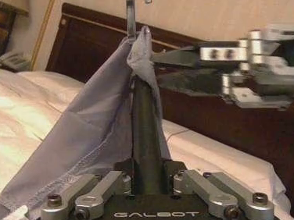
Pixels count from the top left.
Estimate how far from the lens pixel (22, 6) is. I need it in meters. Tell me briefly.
The distance between the lens and pixel (22, 6) is 2.358 m.

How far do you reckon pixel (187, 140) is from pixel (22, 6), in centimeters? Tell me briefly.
The distance separating pixel (187, 140) and pixel (22, 6) is roughly 175.6 cm.

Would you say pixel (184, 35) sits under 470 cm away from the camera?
Yep

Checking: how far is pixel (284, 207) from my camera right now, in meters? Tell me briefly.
The estimated depth of pixel (284, 207) from the camera is 1.412 m.

